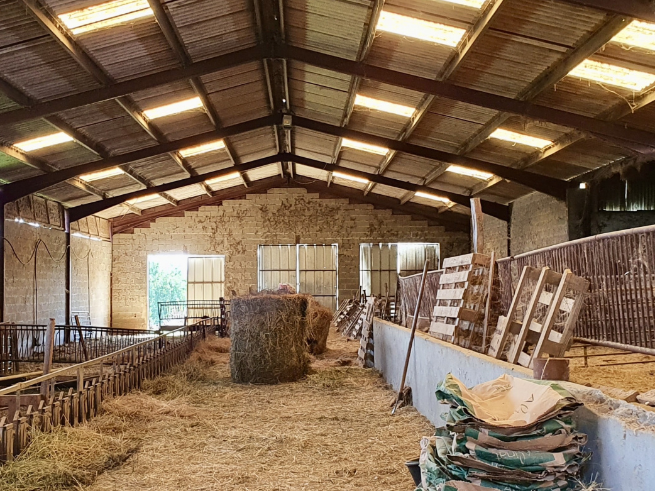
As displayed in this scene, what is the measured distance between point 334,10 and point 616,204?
9925mm

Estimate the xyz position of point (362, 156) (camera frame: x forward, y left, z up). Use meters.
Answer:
(23.79, -1.02, 2.76)

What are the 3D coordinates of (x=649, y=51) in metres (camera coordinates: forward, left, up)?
(11.26, -4.45, 2.71)

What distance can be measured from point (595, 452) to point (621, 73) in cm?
979

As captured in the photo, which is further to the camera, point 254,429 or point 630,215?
point 630,215

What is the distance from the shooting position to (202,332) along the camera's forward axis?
18192 millimetres

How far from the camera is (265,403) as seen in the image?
34.3 feet

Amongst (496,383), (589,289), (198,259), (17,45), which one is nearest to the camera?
(496,383)

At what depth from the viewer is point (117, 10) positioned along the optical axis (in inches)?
436

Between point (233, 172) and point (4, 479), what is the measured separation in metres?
21.3

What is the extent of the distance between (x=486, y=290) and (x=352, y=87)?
8.60m

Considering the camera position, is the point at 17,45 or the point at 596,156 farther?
the point at 596,156

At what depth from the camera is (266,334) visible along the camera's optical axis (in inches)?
489

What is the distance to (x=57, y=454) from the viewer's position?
608 cm

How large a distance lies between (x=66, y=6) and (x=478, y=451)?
9.05 meters

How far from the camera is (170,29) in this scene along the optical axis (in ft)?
40.4

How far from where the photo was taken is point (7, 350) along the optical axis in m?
16.6

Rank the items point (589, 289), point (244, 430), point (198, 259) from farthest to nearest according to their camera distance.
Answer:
point (198, 259)
point (244, 430)
point (589, 289)

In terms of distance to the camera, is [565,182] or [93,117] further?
[565,182]

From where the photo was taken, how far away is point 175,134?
1927cm

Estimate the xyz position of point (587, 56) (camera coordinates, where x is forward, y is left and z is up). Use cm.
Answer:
(1168, -376, 277)

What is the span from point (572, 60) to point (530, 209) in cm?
1089

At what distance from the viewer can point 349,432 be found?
8348 millimetres
